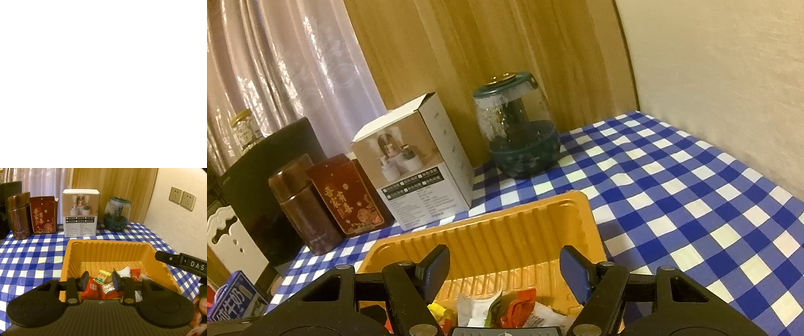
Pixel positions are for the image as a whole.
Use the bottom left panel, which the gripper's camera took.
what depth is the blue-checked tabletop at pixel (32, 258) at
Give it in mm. It's 256 millimetres away.
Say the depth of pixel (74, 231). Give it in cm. 37.1 centimetres, roughly.
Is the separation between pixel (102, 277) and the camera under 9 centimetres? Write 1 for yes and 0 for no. 0
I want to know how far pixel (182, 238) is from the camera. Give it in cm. About 37.1 centimetres.
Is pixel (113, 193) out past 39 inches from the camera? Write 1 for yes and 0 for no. 0
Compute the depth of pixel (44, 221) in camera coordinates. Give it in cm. Maybe 33.1 centimetres.
